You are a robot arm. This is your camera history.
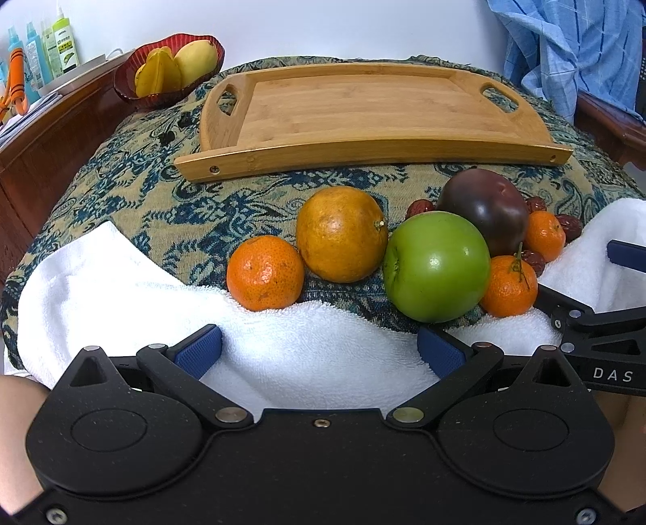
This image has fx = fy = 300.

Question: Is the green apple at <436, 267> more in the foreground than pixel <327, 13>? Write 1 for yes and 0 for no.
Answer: 1

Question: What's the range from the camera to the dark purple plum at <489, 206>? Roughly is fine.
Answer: 16 centimeters

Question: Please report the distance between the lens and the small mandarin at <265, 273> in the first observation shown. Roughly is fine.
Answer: 15 centimeters

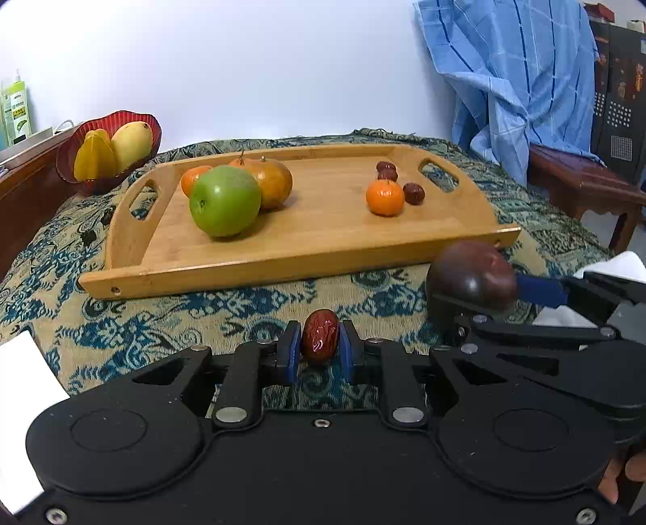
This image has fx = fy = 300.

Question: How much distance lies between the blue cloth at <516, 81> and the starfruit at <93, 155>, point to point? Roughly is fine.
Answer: 95 centimeters

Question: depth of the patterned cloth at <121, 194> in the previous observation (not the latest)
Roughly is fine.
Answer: 24 centimeters

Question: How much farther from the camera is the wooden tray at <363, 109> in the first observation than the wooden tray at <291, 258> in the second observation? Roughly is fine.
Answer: 9 centimeters

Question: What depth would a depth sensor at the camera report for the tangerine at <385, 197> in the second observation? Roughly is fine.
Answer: 27 centimeters

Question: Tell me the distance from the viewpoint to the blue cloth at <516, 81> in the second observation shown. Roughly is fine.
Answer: 58 centimeters

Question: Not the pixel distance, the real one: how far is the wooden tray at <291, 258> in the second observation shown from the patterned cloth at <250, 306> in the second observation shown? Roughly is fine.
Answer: 4 centimeters

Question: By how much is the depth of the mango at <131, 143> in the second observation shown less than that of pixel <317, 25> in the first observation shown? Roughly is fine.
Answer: 17 centimeters

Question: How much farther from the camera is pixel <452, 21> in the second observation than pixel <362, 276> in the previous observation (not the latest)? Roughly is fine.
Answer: 42 centimeters

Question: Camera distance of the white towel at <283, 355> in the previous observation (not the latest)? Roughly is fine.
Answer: 14 centimeters

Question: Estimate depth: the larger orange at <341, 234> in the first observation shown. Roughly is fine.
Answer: 15 centimeters

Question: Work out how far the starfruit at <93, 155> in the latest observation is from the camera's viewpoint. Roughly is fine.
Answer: 35 centimeters

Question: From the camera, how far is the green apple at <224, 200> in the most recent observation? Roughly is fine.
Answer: 22 centimeters

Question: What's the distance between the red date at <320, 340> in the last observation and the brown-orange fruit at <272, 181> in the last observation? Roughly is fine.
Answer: 17 centimeters

